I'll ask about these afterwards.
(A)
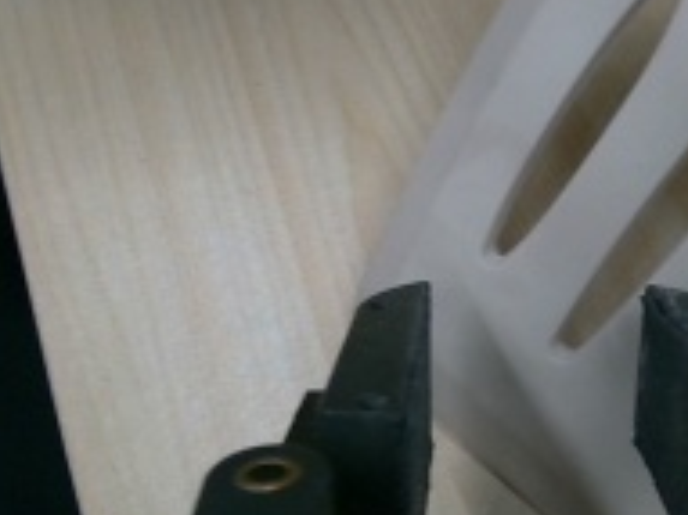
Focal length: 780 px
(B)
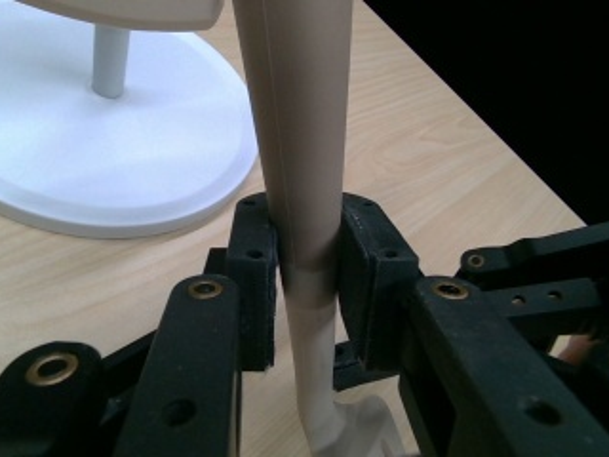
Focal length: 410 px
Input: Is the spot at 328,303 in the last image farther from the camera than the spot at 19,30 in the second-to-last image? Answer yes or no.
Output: no
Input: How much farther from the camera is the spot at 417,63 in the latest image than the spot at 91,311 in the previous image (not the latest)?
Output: 376 mm
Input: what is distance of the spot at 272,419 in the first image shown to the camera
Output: 133 mm
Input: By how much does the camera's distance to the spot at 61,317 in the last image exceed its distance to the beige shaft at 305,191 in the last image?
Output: 95 mm
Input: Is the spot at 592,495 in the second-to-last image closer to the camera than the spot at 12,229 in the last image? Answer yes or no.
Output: yes
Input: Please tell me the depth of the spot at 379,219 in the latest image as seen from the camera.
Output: 99 mm
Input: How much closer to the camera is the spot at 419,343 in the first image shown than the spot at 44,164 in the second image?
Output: 116 mm
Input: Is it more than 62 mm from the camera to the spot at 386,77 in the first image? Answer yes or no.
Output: yes
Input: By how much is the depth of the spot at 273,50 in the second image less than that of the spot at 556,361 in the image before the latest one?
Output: 50 mm
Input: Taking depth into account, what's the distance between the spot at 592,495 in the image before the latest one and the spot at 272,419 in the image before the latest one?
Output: 54 mm
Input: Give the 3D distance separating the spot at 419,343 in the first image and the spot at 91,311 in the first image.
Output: 81 mm
